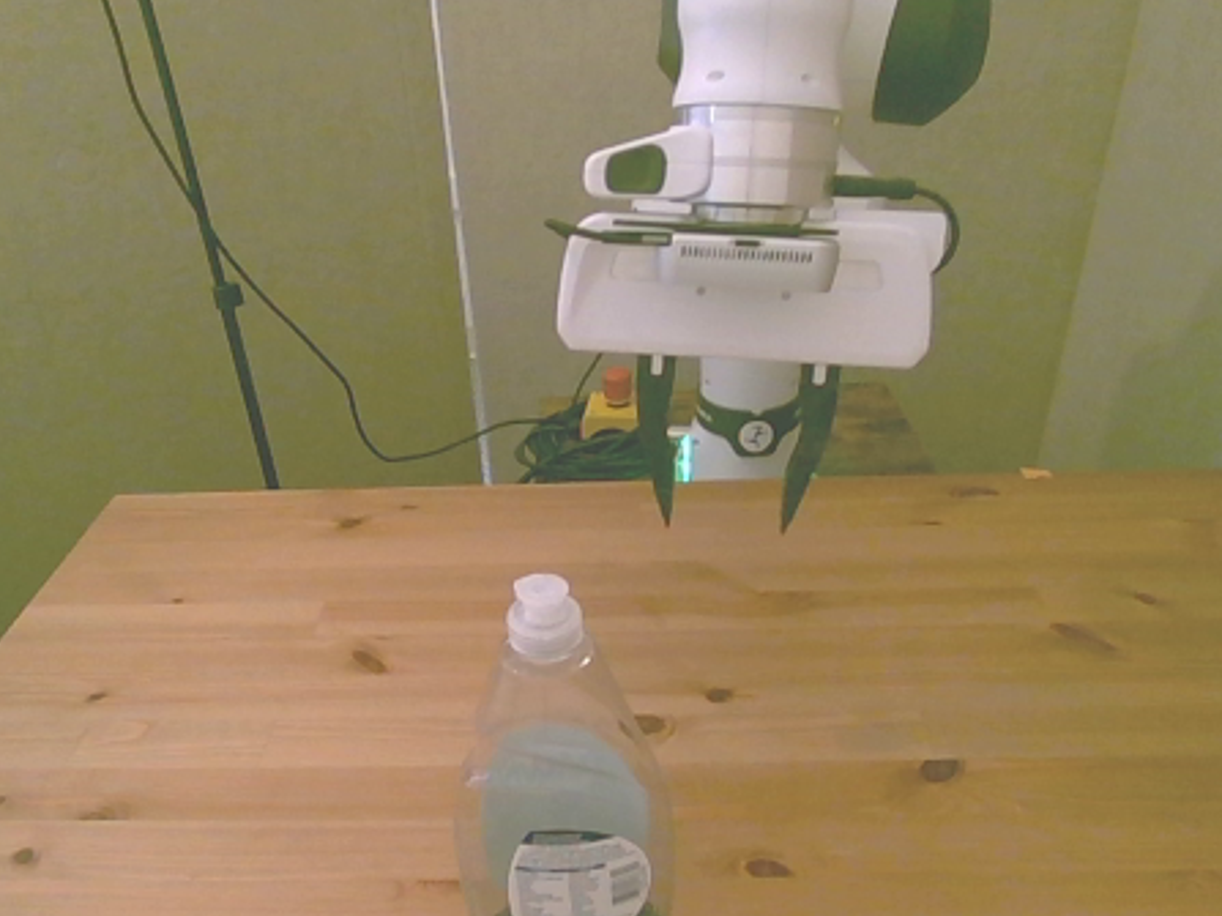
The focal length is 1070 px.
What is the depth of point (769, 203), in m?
0.527
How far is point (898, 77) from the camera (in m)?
0.585
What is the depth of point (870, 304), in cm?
55.9
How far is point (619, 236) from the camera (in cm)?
56.5
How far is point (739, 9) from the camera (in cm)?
50.2
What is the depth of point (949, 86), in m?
0.588
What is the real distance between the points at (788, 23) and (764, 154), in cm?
5.8
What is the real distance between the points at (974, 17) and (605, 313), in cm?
25.0
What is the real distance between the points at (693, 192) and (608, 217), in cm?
4.7
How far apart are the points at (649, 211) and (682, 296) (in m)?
0.048
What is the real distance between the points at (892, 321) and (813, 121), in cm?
10.9
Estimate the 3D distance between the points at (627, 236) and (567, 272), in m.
0.037
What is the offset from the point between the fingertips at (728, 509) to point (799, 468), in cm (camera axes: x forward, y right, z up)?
-2.5, 3.7, 2.2
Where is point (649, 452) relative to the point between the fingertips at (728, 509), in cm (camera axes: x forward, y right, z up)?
-1.6, -4.7, 3.2
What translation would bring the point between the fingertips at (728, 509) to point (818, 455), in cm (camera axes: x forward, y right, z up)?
-2.9, 4.6, 2.9
